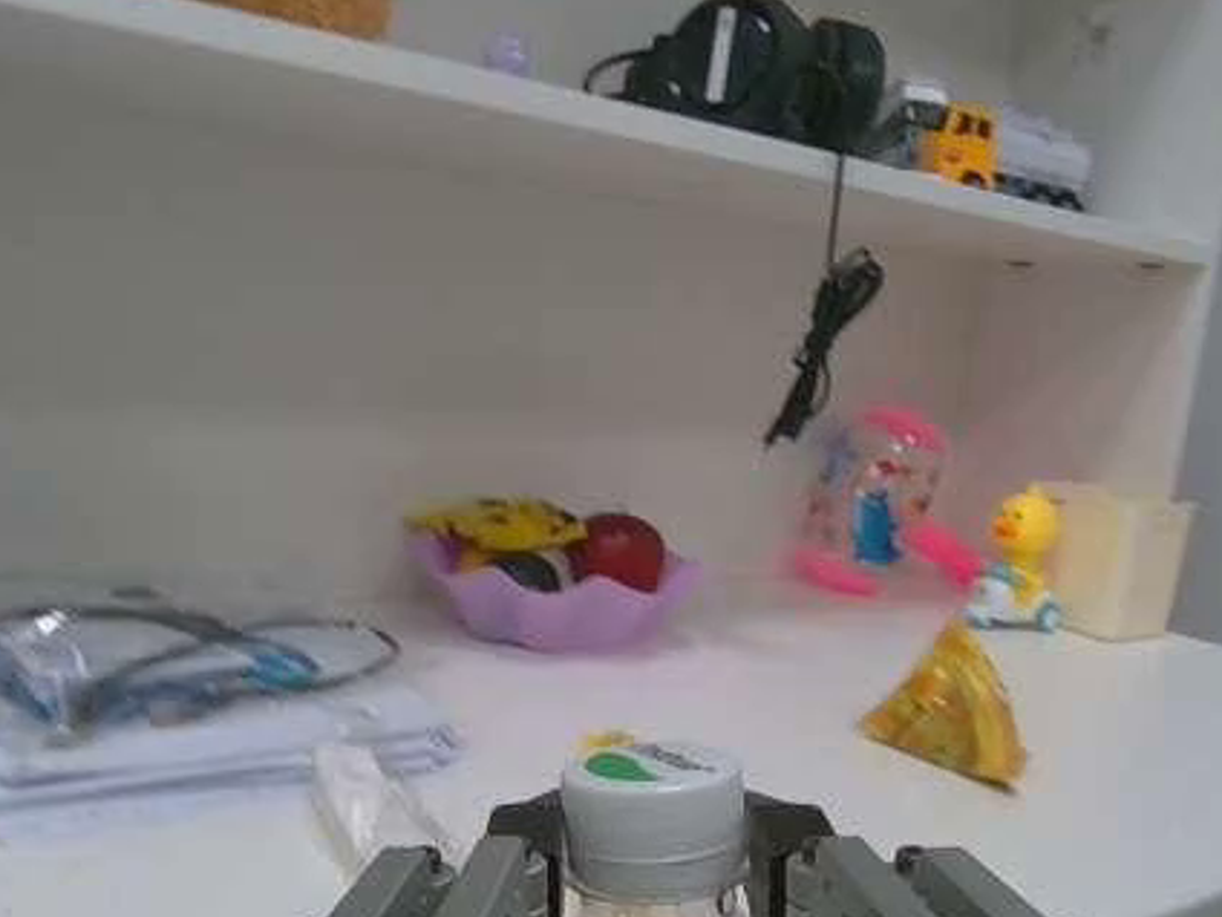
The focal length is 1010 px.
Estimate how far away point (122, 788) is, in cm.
43.3
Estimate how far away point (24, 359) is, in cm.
60.4
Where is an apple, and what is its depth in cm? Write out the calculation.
Position in the image: (621, 546)
Edges: (582, 539), (663, 559)
Size in the image = √((663 − 582)² + (559 − 539)²) = 83 px
Physical size ≈ 6.3 cm
Distance = focal length × physical size ÷ size in the image = 1010 × 6.3 ÷ 83 = 76.7 cm
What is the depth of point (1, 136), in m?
0.572
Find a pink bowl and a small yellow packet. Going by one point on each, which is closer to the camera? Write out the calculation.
Pink bowl: at (595, 618), depth ≈ 67.9 cm
Small yellow packet: at (946, 713), depth ≈ 56.2 cm
Comparison: 56.2 < 67.9
Answer: small yellow packet
